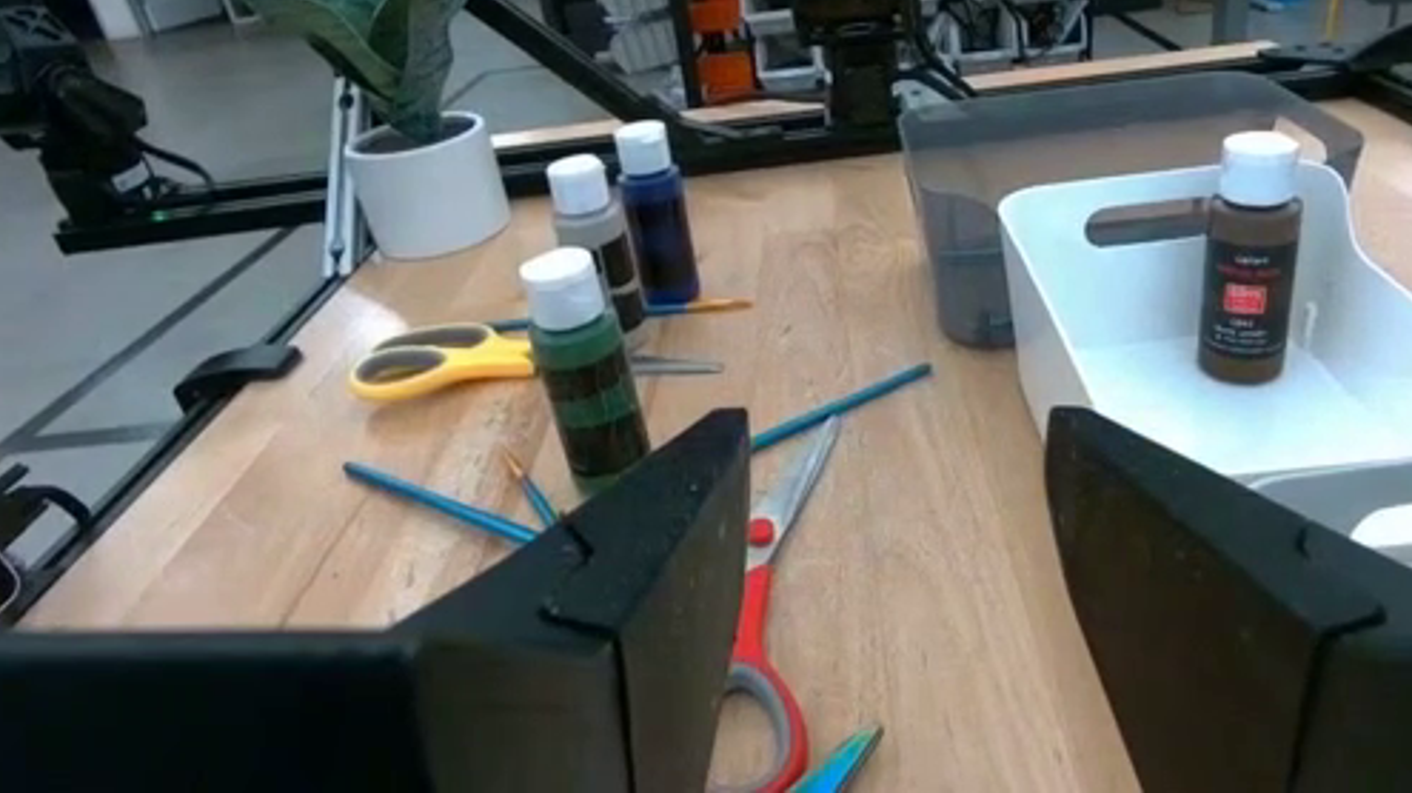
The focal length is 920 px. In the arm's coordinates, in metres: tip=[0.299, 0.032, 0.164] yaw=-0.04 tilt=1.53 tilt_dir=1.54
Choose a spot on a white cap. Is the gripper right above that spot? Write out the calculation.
White cap: at (1262, 152)
Where the gripper would land: below the image
Gap right in the image ≈ 0.155 m
Gap up in the image ≈ 0.242 m
Image right, in the arm's axes = (cos(yaw), sin(yaw)) = (cos(-0.04), sin(-0.04)) = (0.999, -0.040)
Image up, in the arm's axes = (-sin(yaw), cos(yaw)) = (0.040, 0.999)
Move = gap right × image right + gap up × image up = 0.155 × (0.999, -0.040) + 0.242 × (0.040, 0.999) = (0.165, 0.236) m
Goal = tip + move = (0.299, 0.032) + (0.165, 0.236) = (0.464, 0.268) m
Length of the move = √(0.165² + 0.236²) = 0.288 m
Lined up (within 0.02 m)? 0.288 ≥ 0.02, so no
